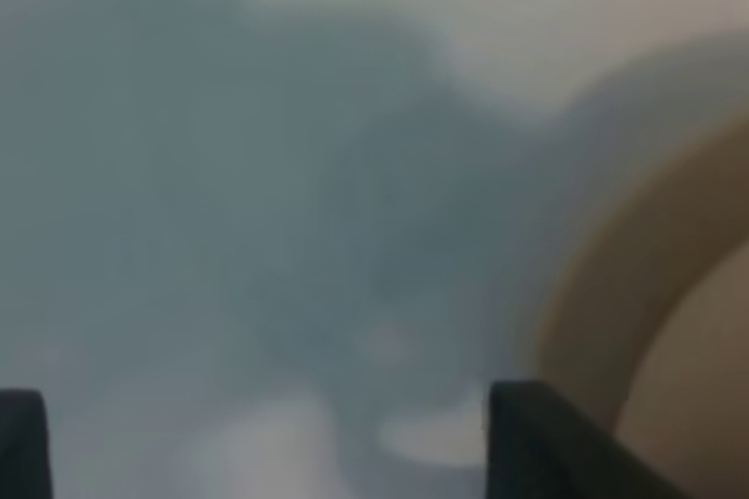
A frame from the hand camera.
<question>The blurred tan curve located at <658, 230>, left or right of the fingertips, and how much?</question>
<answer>Probably 7 centimetres to the right.</answer>
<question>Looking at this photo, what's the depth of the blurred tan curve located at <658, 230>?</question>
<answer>I'd estimate 18 centimetres.</answer>
